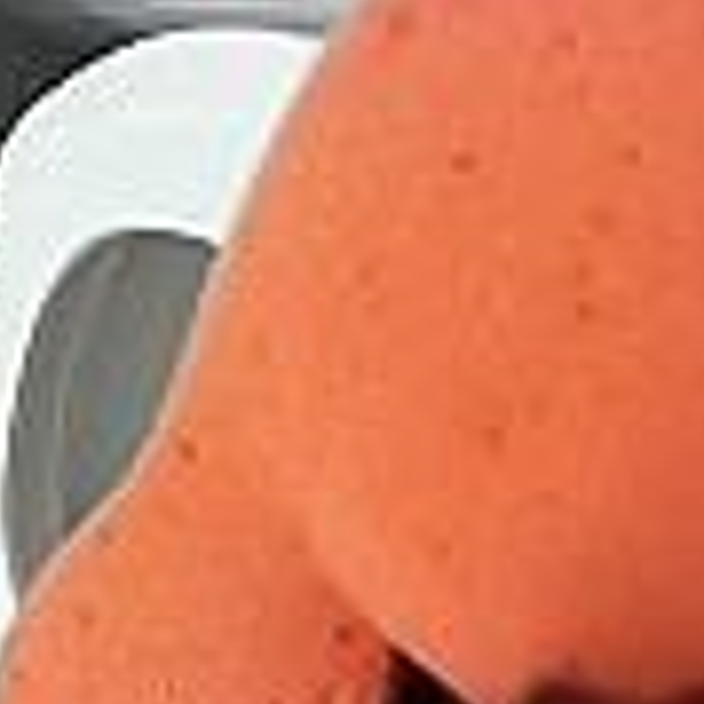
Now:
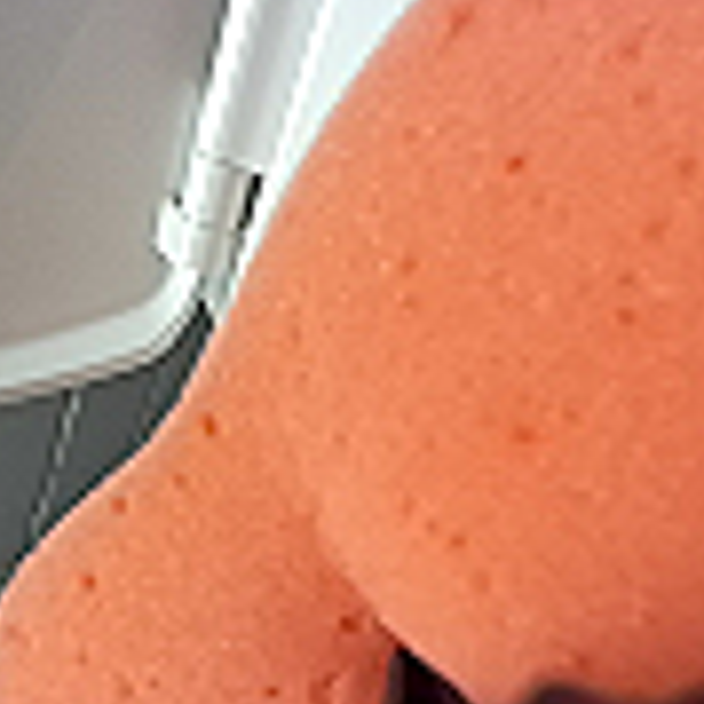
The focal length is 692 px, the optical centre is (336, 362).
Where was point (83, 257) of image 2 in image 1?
out of view
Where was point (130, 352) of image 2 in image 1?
out of view
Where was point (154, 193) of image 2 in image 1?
out of view
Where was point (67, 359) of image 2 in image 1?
out of view
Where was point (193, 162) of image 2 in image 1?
out of view
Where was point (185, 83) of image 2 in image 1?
out of view
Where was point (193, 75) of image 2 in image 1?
out of view
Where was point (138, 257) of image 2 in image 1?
out of view
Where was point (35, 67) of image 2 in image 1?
out of view
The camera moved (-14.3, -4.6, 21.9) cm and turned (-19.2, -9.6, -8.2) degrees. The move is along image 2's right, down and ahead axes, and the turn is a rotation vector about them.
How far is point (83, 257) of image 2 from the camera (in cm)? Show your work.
In image 1: out of view, so can't triangulate
Depth by eye ≈ 24.3 cm
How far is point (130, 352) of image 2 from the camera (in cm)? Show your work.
In image 1: out of view, so can't triangulate
Depth by eye ≈ 25.7 cm
